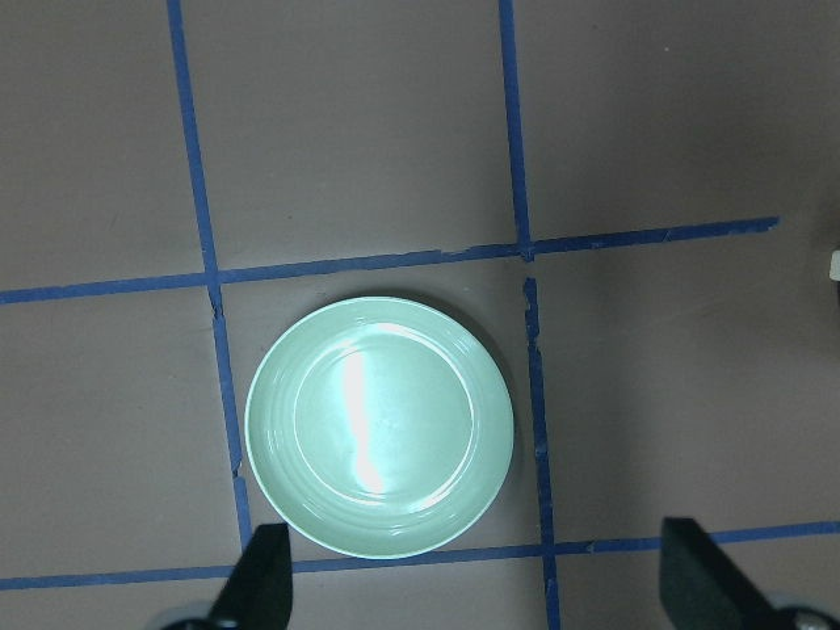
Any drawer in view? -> No
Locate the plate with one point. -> [382, 427]
